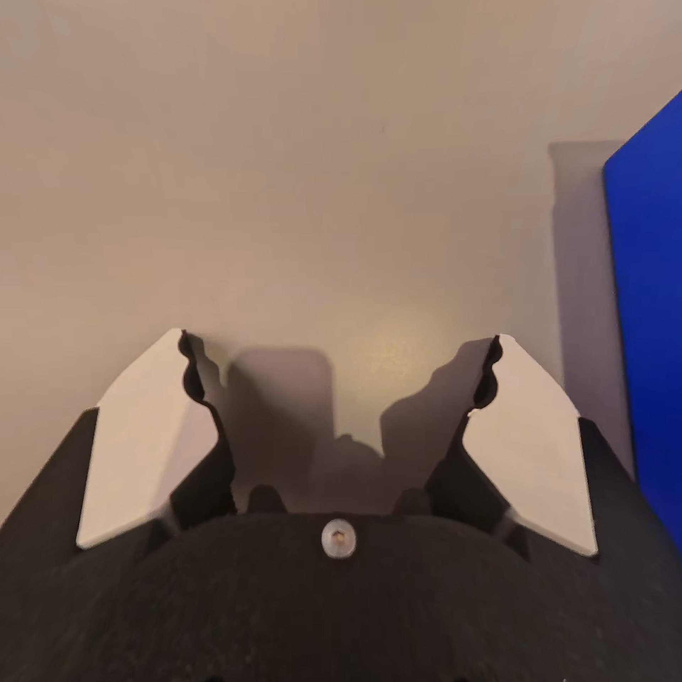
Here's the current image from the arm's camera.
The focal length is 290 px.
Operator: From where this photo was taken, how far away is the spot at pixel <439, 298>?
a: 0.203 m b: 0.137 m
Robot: b: 0.137 m
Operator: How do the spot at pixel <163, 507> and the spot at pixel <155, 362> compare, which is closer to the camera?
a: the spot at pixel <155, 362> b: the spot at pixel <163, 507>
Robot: b: the spot at pixel <163, 507>
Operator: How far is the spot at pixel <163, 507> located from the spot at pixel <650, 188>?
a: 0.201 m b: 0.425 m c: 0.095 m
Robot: a: 0.201 m
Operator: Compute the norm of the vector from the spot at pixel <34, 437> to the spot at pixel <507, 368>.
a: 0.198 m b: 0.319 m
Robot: a: 0.198 m
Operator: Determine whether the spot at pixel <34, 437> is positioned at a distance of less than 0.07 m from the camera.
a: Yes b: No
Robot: b: No
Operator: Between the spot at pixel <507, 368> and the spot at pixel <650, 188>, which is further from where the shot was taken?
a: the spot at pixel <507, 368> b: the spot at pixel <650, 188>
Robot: b: the spot at pixel <650, 188>
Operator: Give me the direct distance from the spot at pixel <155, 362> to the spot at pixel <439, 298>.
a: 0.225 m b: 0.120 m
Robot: b: 0.120 m
